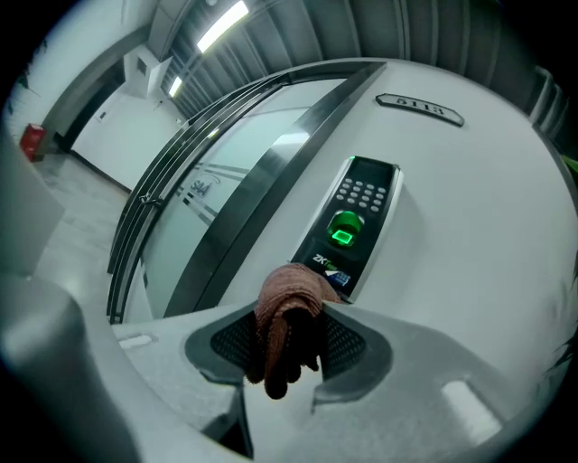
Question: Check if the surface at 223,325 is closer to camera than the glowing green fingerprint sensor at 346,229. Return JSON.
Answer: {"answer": true}

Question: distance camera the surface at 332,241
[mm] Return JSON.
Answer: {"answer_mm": 137}

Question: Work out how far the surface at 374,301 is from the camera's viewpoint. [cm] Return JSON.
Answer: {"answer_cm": 12.7}

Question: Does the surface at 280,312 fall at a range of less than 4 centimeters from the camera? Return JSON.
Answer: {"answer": false}

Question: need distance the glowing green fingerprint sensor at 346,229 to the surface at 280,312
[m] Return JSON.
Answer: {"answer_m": 0.102}

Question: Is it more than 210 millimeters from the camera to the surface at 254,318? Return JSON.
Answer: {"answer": false}

